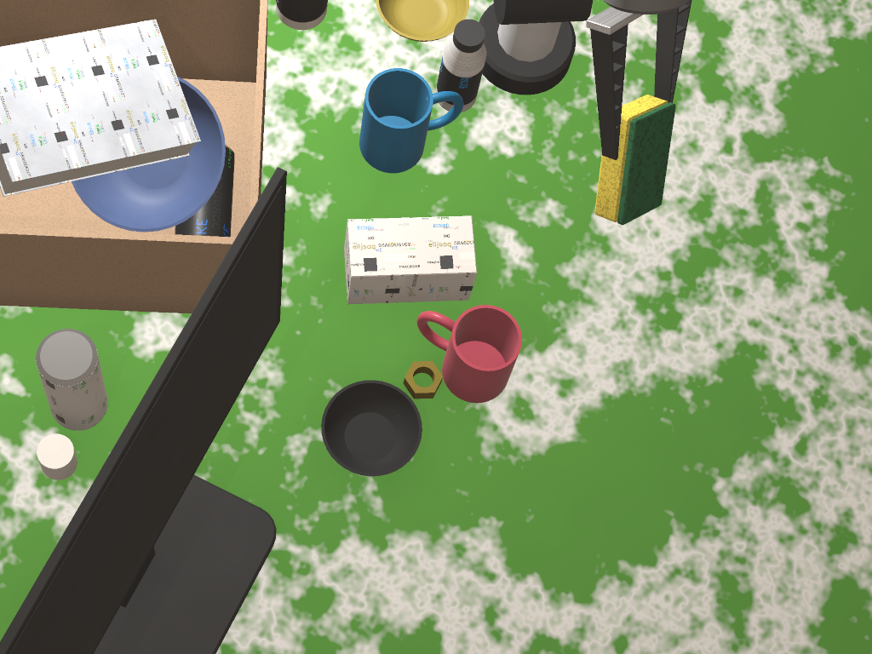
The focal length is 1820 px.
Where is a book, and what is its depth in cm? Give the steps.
Location: (89, 106)
Edge pixels: (71, 34), (102, 174)
Apparent span = sqrt((102 - 71)**2 + (174 - 34)**2) = 143 px
Actual span ~ 12.9 cm
Depth = focal length * actual span / apparent span = 1820 * 12.9 / 143 = 164.2 cm
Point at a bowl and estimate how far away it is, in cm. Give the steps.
Location: (371, 427)
Edge pixels: (321, 427), (421, 427)
Apparent span = 421 - 321 = 100 px
Actual span ~ 9.4 cm
Depth = focal length * actual span / apparent span = 1820 * 9.4 / 100 = 171.1 cm
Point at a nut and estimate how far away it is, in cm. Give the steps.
Location: (422, 369)
Edge pixels: (404, 379), (441, 379)
Apparent span = 441 - 404 = 37 px
Actual span ~ 3.6 cm
Depth = focal length * actual span / apparent span = 1820 * 3.6 / 37 = 177.1 cm
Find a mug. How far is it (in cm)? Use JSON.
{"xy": [400, 108], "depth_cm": 183.2}
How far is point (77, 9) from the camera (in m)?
1.719
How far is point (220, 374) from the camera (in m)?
1.494
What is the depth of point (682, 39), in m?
1.424
